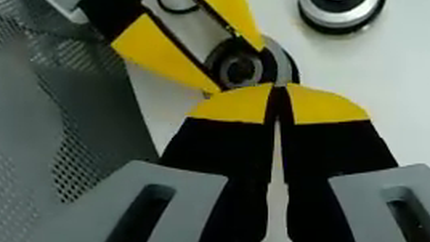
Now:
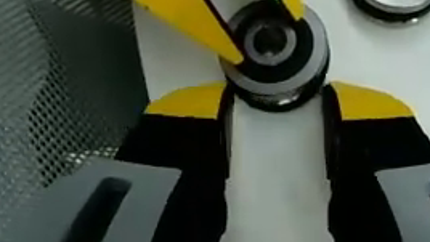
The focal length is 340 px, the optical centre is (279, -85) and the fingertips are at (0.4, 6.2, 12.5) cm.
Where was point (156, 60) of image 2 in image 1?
[151, 101]
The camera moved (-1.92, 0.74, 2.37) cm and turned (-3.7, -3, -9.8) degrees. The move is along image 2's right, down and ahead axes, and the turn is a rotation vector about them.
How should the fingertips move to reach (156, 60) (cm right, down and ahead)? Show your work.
Same point in image 1: (151, 101)
Lens distortion: too large to triangulate
Depth by eye ≈ 14.1 cm
Right of the camera ≈ -5.7 cm
Down from the camera ≈ 6.8 cm
Offset = (right, down, depth) - fingertips = (-5.7, 6.8, 14.1) - (0.4, 6.2, 12.5) = (-6.1, 0.6, 1.6) cm
Between the fingers? no
